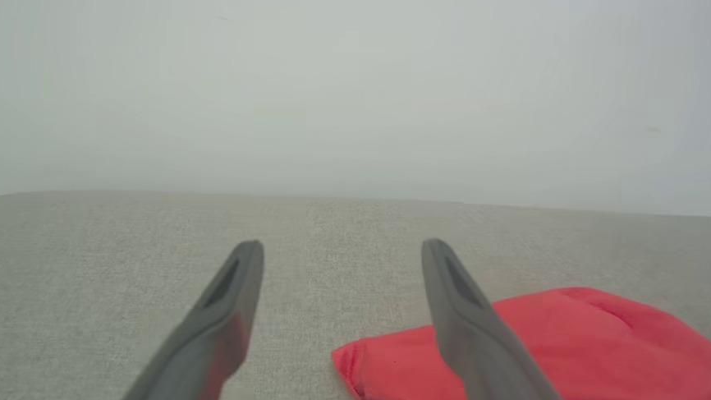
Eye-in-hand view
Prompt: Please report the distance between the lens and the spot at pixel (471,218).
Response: About 43.8 centimeters

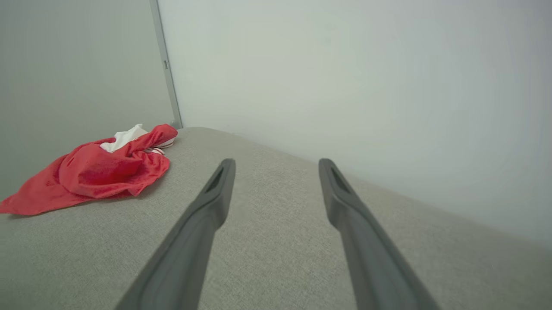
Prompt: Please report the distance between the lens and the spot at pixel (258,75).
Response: About 65.4 centimeters

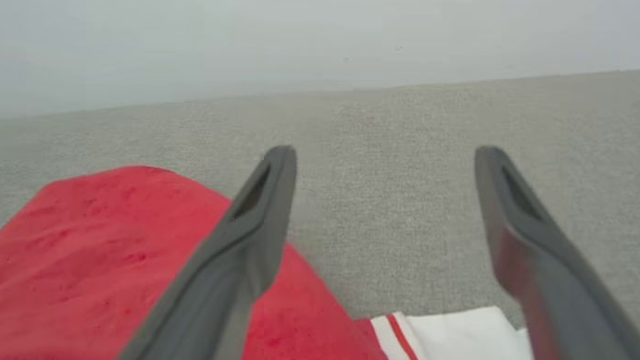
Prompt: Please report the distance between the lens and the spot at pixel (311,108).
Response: About 42.6 centimeters

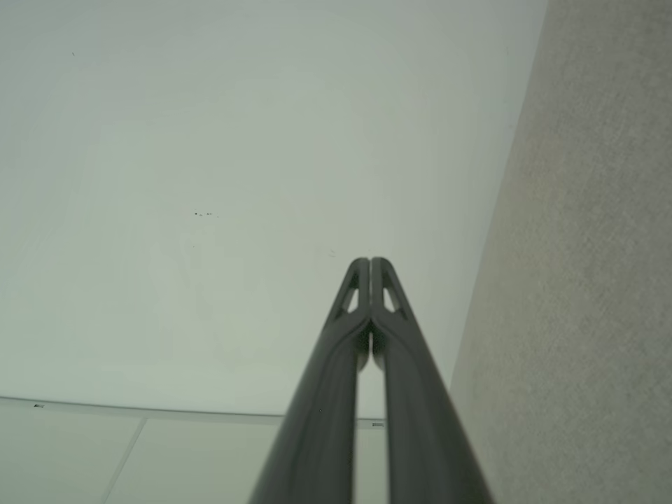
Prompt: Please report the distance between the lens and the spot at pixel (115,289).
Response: About 79.1 centimeters

